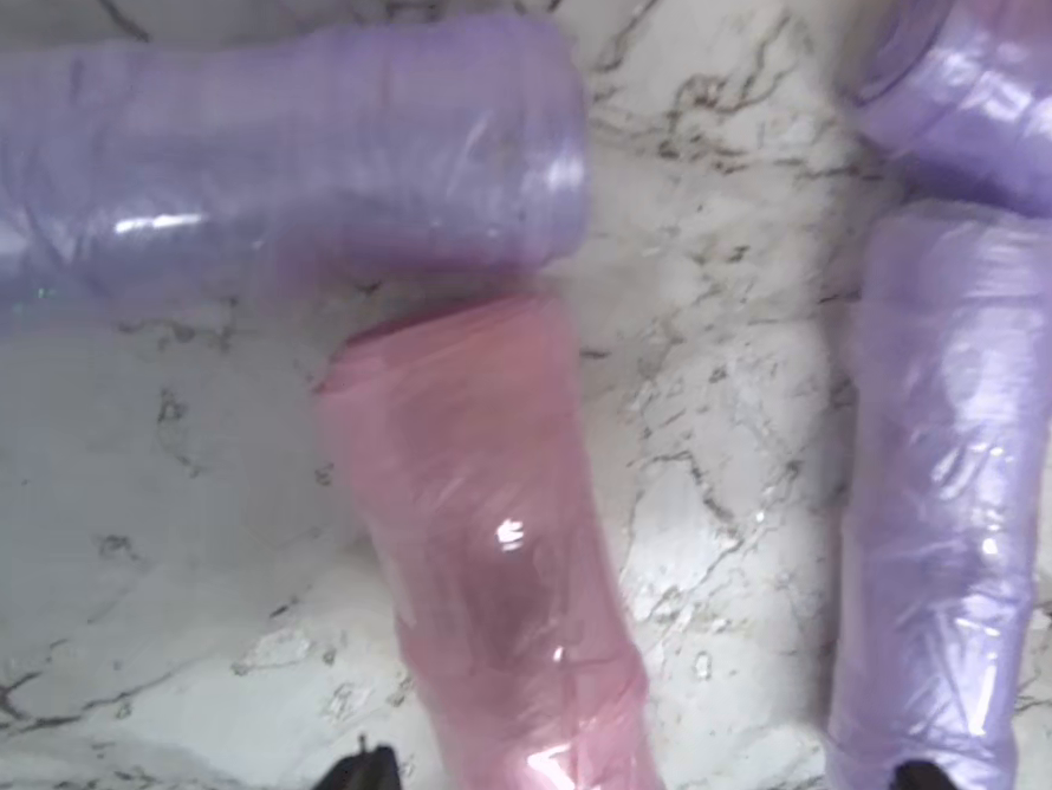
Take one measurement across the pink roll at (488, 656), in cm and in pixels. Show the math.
Real span ≈ 3.4 cm
Endpoints: (414, 675), (624, 623)
Span in the image = √((624 − 414)² + (675 − 623)²) = 216 px
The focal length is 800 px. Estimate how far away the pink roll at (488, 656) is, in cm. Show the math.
Distance = focal length × real span / span in the image = 800 × 3.4 / 216 = 12.6 cm
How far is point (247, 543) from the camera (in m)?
0.139
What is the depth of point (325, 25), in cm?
13.1
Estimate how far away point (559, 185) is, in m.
0.115
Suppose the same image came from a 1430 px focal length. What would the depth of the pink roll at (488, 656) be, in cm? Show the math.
Distance = focal length × real span / span in the image = 1430 × 3.4 / 216 = 22.5 cm
